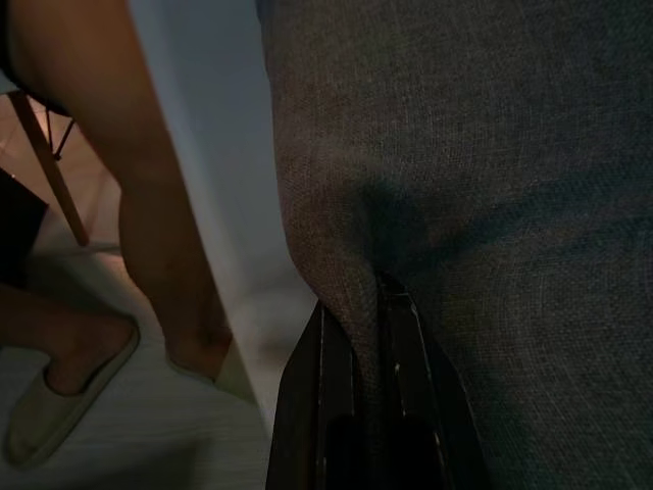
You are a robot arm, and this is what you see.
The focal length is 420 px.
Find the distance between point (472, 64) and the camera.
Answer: I'd say 10.5 cm.
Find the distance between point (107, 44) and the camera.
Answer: I'd say 29.8 cm.
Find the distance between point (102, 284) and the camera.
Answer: I'd say 82.7 cm.
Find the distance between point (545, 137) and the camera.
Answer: I'd say 10.1 cm.
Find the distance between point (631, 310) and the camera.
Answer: I'd say 8.9 cm.
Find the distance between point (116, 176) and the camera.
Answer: I'd say 36.1 cm.
